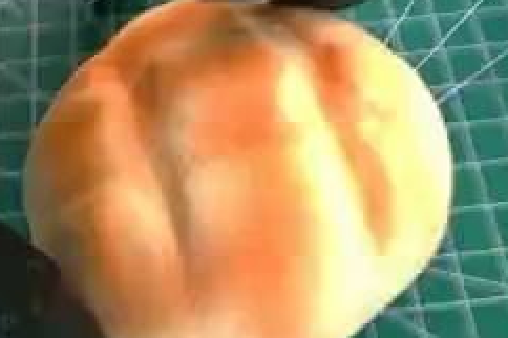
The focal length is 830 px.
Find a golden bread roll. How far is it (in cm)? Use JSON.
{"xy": [240, 171], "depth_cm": 12.4}
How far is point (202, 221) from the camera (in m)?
0.123
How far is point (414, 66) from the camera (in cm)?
19.1
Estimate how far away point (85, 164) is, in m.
0.131
